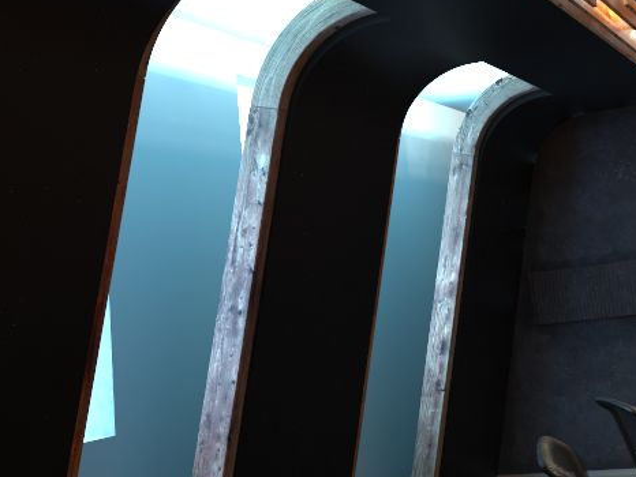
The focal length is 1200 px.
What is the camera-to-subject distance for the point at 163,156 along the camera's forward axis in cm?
756

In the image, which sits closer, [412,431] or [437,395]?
[437,395]

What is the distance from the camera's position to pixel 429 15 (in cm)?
624

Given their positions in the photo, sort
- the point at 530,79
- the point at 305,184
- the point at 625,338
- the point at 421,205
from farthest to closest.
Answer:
the point at 421,205 > the point at 625,338 > the point at 530,79 > the point at 305,184

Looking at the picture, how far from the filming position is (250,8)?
25.6ft

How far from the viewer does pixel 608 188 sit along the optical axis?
34.7 ft

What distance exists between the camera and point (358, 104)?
7.19 metres

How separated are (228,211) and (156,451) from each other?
5.62 feet

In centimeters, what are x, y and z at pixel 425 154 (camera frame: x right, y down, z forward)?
(105, -82, 1186)

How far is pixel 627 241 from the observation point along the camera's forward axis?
414 inches

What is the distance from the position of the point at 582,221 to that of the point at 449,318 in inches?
76.3

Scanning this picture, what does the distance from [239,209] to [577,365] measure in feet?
16.8

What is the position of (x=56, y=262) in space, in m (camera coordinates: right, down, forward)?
(-1.03, 0.08, 4.92)

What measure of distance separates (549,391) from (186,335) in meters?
4.31

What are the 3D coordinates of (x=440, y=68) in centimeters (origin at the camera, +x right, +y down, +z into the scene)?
(78, -107, 761)

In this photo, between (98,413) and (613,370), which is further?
(613,370)

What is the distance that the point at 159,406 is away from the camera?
7298 millimetres

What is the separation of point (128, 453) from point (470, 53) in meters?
3.02

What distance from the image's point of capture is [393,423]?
10376 mm

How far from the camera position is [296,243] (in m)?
6.80

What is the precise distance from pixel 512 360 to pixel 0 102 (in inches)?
287

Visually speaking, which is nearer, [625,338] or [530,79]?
[530,79]

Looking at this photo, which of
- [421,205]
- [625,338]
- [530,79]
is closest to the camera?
[530,79]
